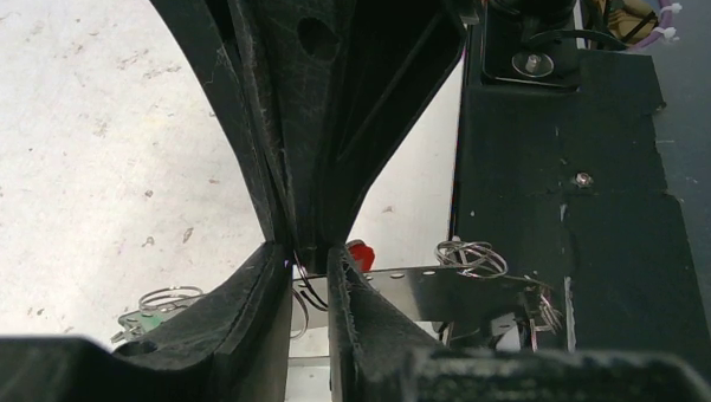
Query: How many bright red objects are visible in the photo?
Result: There is one bright red object visible.
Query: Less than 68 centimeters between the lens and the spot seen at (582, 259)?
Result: yes
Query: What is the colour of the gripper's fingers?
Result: Black
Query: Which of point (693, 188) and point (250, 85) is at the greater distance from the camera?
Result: point (693, 188)
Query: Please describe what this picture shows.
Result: A black robotic gripper is positioned above a shiny metal strip with thin wire loops near its ends, with a pale, speckled surface on the left and dark panels on the right.
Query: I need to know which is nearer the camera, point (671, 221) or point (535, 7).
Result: point (671, 221)
